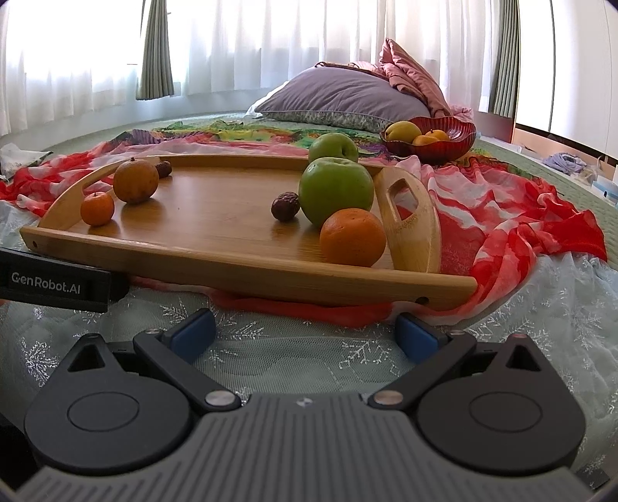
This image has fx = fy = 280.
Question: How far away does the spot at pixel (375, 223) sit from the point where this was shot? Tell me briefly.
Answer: 16.6 centimeters.

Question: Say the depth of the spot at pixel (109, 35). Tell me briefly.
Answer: Somewhere near 100.0 centimeters.

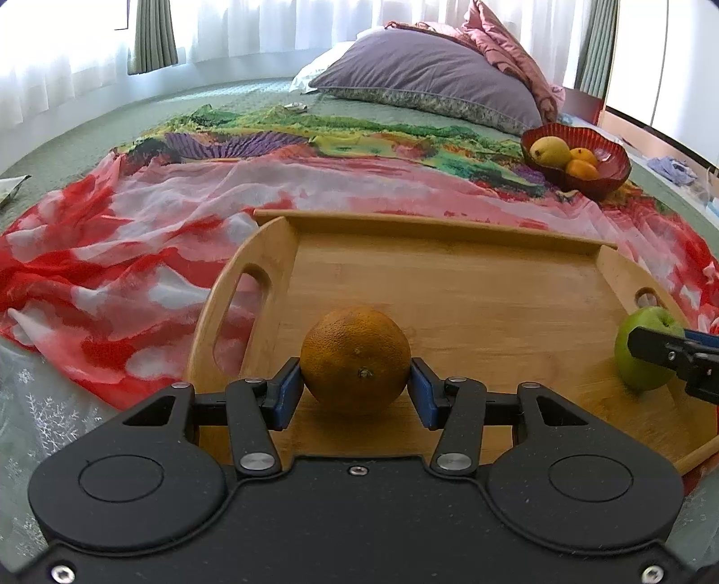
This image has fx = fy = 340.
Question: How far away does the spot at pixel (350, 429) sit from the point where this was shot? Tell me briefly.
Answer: 15.6 centimeters.

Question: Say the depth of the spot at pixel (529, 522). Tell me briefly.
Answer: Somewhere near 4.0 centimeters.

